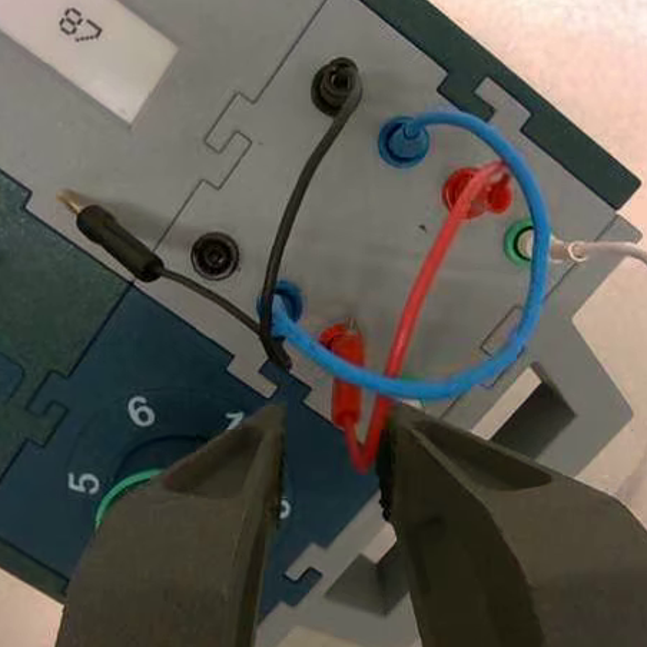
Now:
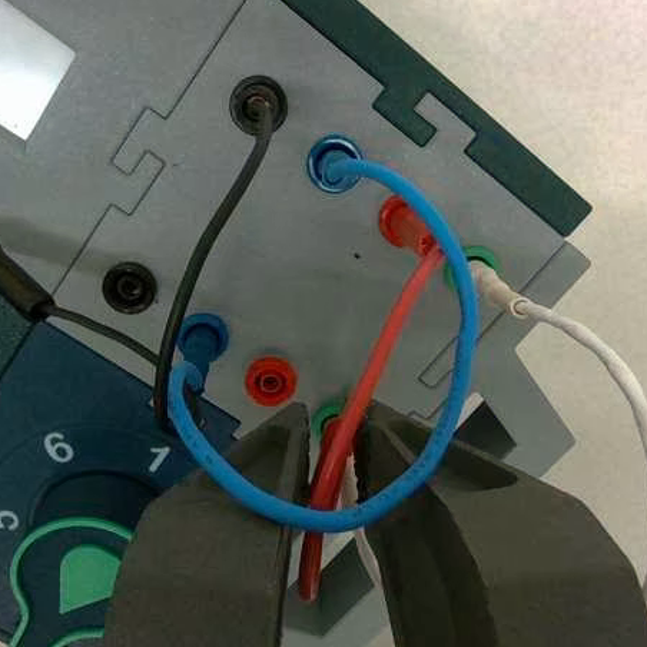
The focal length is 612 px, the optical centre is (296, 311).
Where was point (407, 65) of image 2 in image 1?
[468, 53]
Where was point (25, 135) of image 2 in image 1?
[130, 118]
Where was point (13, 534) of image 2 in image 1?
[93, 498]
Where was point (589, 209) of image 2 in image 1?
[637, 184]
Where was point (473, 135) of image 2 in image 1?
[528, 115]
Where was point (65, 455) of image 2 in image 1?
[146, 419]
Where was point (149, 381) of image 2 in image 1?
[231, 344]
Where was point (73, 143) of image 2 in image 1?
[172, 125]
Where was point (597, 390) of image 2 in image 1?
out of view
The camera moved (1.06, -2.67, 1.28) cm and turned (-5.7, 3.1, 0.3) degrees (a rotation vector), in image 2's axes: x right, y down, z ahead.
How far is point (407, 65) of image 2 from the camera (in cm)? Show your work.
Match in image 1: (468, 53)
Lens distortion: small
Without the rotation = (468, 53) rotated by (5.7, -3.1, -0.3) degrees = (439, -19)
Parallax in y = -19 - 65 = -84 px
Pixels from centre = -19 - 311 = -330 px
Depth = (focal length * move down - pixels from centre * move ahead) / parallax = (612 * (-2.67) - (-330) * 1.28) / (-84) = (-1634.04 - (-422.4)) / (-84) = -1211.64 / (-84) = 14.4 cm
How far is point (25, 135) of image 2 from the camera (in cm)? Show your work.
Match in image 1: (130, 118)
Lens distortion: small
Without the rotation = (130, 118) rotated by (5.7, -3.1, -0.3) degrees = (86, 46)
Parallax in y = 46 - 135 = -89 px
Pixels from centre = 46 - 311 = -265 px
Depth = (focal length * move down - pixels from centre * move ahead) / parallax = (612 * (-2.67) - (-265) * 1.28) / (-89) = (-1634.04 - (-339.2)) / (-89) = -1294.84 / (-89) = 14.5 cm
